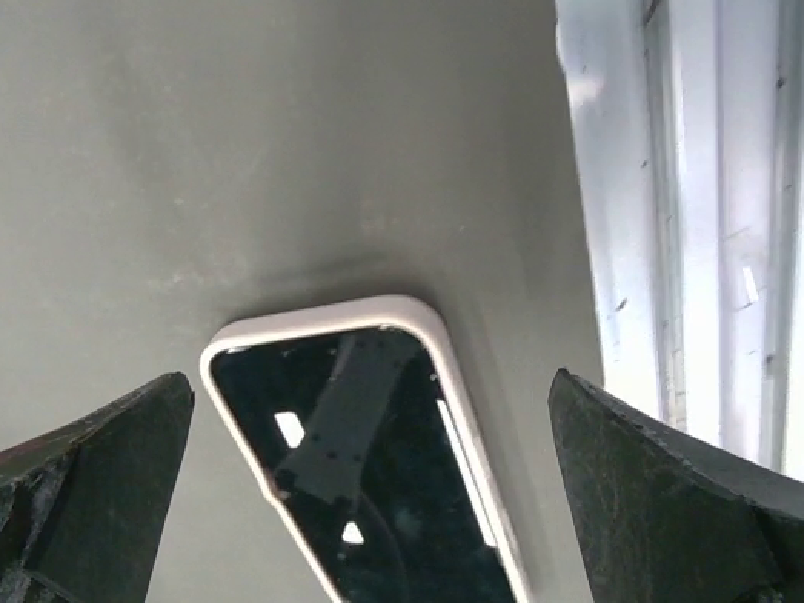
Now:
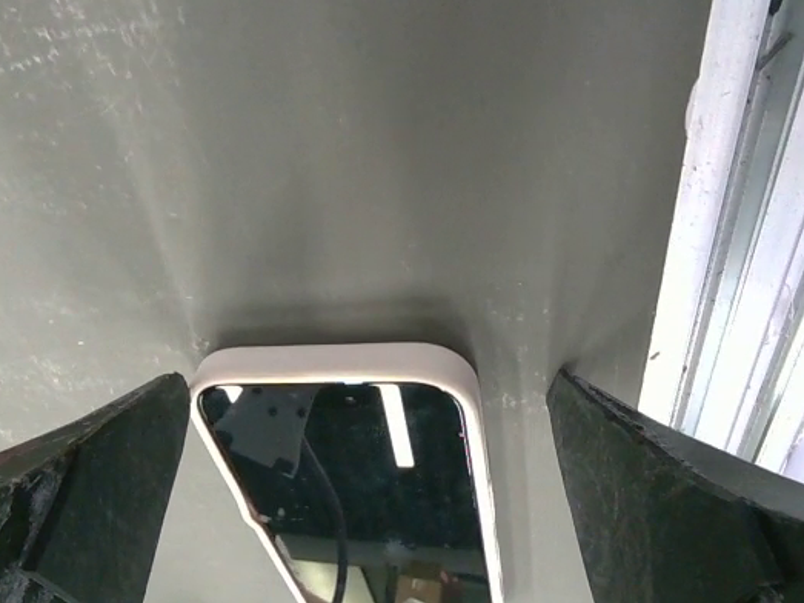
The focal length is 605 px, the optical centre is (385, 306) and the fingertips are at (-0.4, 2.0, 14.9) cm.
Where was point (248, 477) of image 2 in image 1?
[262, 447]
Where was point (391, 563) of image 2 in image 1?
[406, 540]
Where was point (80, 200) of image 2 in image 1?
[109, 200]
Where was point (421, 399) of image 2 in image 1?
[399, 349]
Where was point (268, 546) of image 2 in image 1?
[292, 529]
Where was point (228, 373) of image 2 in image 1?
[234, 339]
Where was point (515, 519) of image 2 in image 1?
[518, 484]
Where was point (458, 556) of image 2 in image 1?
[460, 522]
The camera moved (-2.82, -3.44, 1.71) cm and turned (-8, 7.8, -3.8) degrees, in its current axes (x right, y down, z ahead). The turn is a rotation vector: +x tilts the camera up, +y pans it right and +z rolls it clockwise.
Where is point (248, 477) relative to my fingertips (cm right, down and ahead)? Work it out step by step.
Match in image 1: (262, 447)
Lens distortion: small
Without the rotation = (262, 447) rotated by (8, -7.8, 3.8) degrees = (170, 353)
Parallax in y = 353 − 477 = -124 px
Pixels from centre = 353 − 306 = 47 px
Depth = (focal length × move down − pixels from centre × move ahead) ÷ parallax = (605 × (-3.44) − 47 × 1.71) ÷ (-124) = (-2081.2 − 80.37) ÷ (-124) = -2161.57 ÷ (-124) = 17.4 cm
Right of the camera = (x − centre x) × depth ÷ focal length = (248 − 385) × 17.4 ÷ 605 = -3.9 cm
Down from the camera = (y − centre y) × depth ÷ focal length = (477 − 306) × 17.4 ÷ 605 = 4.9 cm
Offset = (right, down, depth) − fingertips = (-3.9, 4.9, 17.4) − (-0.4, 2.0, 14.9) = (-3.5, 2.9, 2.5) cm
Between the fingers? no
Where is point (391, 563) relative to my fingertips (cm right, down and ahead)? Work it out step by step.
Match in image 1: (406, 540)
Lens distortion: small
Without the rotation = (406, 540) rotated by (8, -7.8, 3.8) degrees = (312, 446)
Parallax in y = 446 − 563 = -117 px
Pixels from centre = 446 − 306 = 140 px
Depth = (focal length × move down − pixels from centre × move ahead) ÷ parallax = (605 × (-3.44) − 140 × 1.71) ÷ (-117) = (-2081.2 − 239.4) ÷ (-117) = -2320.6 ÷ (-117) = 19.8 cm
Right of the camera = (x − centre x) × depth ÷ focal length = (391 − 385) × 19.8 ÷ 605 = 0.2 cm
Down from the camera = (y − centre y) × depth ÷ focal length = (563 − 306) × 19.8 ÷ 605 = 8.4 cm
Offset = (right, down, depth) − fingertips = (0.2, 8.4, 19.8) − (-0.4, 2.0, 14.9) = (0.6, 6.4, 4.9) cm
Between the fingers? no
